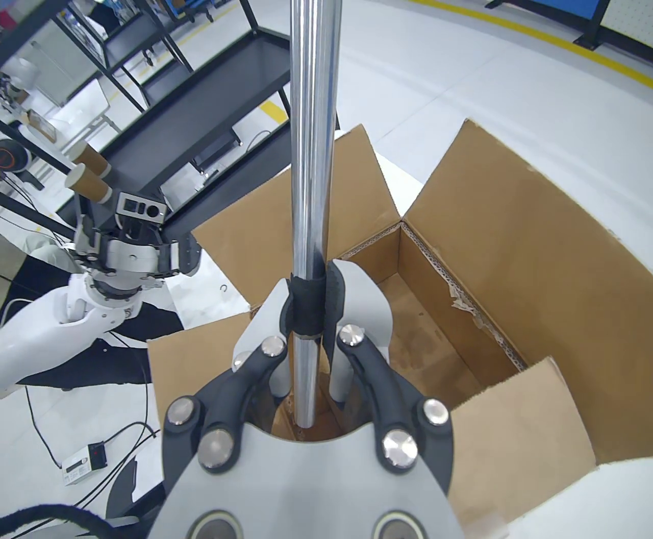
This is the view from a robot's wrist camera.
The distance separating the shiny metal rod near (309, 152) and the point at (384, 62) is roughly 2067 millimetres.
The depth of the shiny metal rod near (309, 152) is 87 millimetres.
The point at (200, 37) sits 2424 millimetres from the camera.
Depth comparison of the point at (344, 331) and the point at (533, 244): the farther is the point at (533, 244).
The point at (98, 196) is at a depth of 623 millimetres.
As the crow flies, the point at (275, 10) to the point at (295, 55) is 3311 millimetres.
